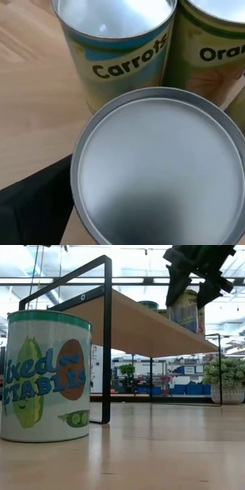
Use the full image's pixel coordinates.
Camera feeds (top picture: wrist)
Query: To aim straight at the Orange-labelled can at pixel (232, 41), how far up or down in the end effector's frame should the gripper travel? Measure in millimetres.
Result: 56 up
Query: How much lateral travel brings the tool tip in line with the Orange-labelled can at pixel (232, 41)? Measure in millimetres.
Result: 44 to the right
Query: Are the gripper fingertips closer than 10 mm to the silver-topped can at pixel (164, 167)?
Result: no
Query: How far in front of the tool tip does the Orange-labelled can at pixel (232, 41) sit along the gripper's axis, ignoring sideways offset? Measure in millimetres. Digits only.
Result: 40
